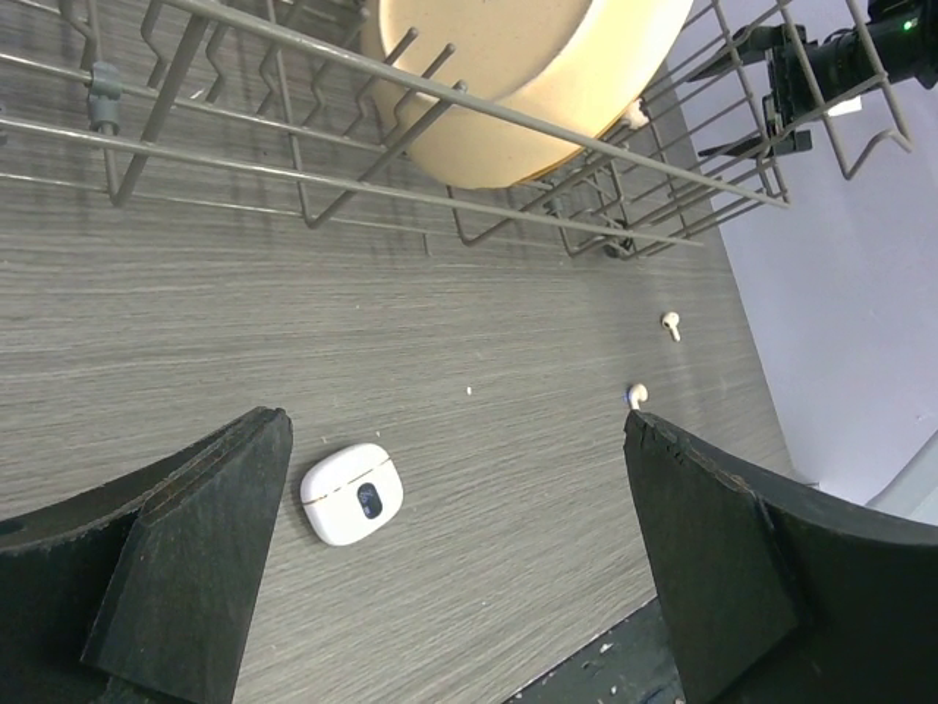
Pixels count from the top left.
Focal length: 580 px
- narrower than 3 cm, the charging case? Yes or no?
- No.
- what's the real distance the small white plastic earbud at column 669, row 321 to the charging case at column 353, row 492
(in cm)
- About 41.4 cm.
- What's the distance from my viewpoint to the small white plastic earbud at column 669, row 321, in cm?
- About 59.2 cm.
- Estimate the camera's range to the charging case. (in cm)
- About 29.0 cm.
